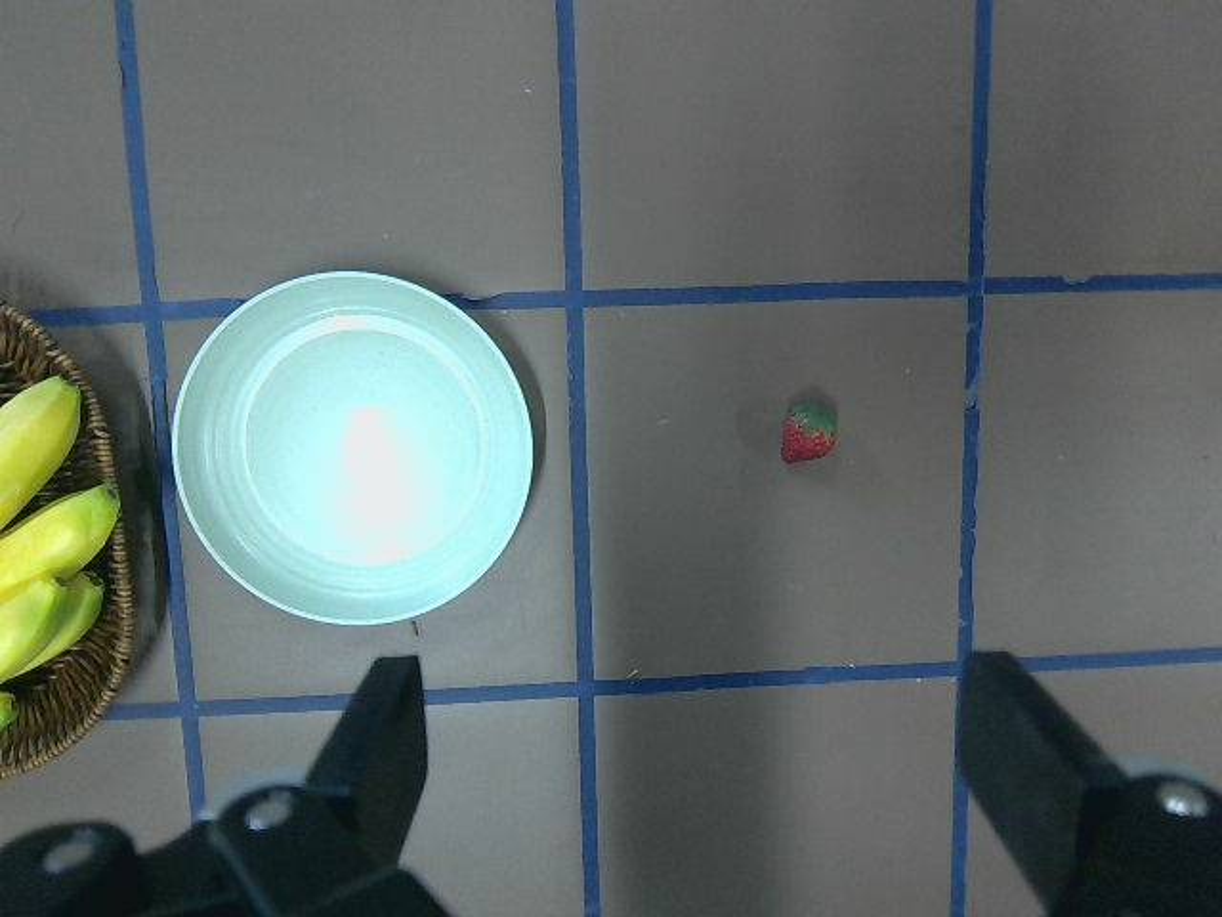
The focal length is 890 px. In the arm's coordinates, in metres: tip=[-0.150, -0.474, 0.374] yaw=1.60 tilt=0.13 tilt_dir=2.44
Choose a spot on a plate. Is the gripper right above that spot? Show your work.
Plate: pixel (350, 434)
Going straight down, the gripper lands at: (607, 451)
Gap right in the image ≈ -0.147 m
Gap up in the image ≈ 0.014 m
Image right, in the arm's axes = (cos(yaw), sin(yaw)) = (cos(1.60), sin(1.60)) = (-0.029, 1.000)
Image up, in the arm's axes = (-sin(yaw), cos(yaw)) = (-1.000, -0.029)
Move = gap right × image right + gap up × image up = -0.147 × (-0.029, 1.000) + 0.014 × (-1.000, -0.029) = (-0.010, -0.147) m
Goal = tip + move = (-0.150, -0.474) + (-0.010, -0.147) = (-0.160, -0.621) m
Length of the move = √((-0.010)² + (-0.147)²) = 0.147 m
Lined up (within 0.02 m)? 0.147 ≥ 0.02, so no
